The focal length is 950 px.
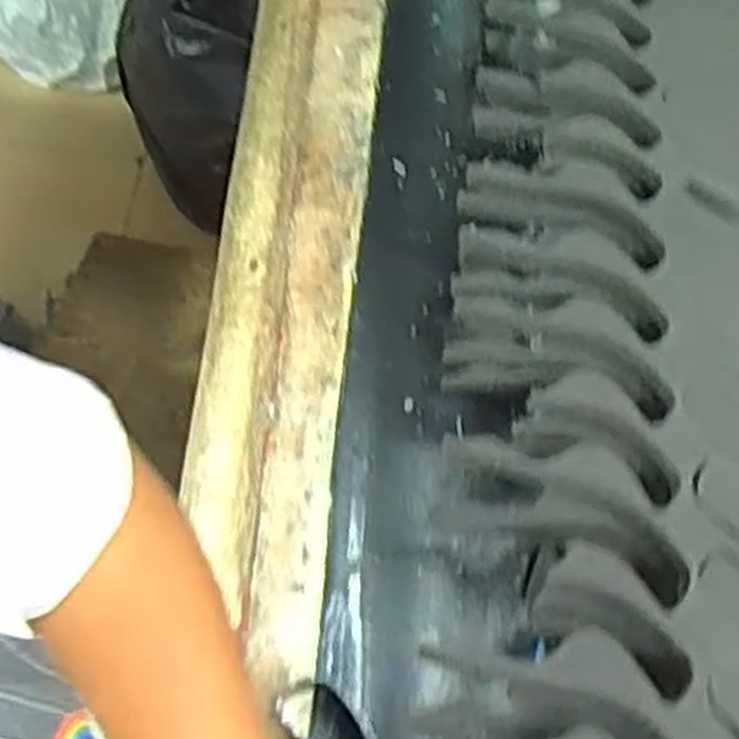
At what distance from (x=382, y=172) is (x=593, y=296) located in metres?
0.212

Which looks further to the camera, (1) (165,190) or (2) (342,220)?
(1) (165,190)

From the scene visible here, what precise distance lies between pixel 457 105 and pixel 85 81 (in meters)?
1.287

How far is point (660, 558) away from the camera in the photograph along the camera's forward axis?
48.9 centimetres

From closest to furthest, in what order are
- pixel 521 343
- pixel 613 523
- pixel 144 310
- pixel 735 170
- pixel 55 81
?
pixel 613 523 < pixel 521 343 < pixel 735 170 < pixel 144 310 < pixel 55 81

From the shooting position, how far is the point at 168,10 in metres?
1.521

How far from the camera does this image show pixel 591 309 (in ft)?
1.863

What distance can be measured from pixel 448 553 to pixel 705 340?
0.200 m

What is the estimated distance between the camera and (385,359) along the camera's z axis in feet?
2.078

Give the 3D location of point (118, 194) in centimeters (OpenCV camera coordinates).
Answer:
(-45.1, -31.8, 175.9)

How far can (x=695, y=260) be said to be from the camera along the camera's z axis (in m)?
0.585

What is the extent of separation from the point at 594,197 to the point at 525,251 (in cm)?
6.7

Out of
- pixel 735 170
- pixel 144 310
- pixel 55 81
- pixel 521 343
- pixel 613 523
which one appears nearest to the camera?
pixel 613 523

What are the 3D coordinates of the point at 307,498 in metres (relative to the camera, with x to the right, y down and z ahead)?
(-0.036, 0.077, 0.580)

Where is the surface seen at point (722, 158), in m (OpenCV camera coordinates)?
(0.242, -0.145, 0.626)

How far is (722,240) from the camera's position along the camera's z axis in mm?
594

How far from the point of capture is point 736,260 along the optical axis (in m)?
0.584

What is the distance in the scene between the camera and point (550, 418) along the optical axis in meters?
0.532

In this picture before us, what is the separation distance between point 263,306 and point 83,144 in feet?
4.360

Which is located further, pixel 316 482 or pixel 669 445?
pixel 316 482

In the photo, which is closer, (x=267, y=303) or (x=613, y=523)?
(x=613, y=523)

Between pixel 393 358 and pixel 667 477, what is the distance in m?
0.207

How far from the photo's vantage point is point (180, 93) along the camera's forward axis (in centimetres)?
161.1
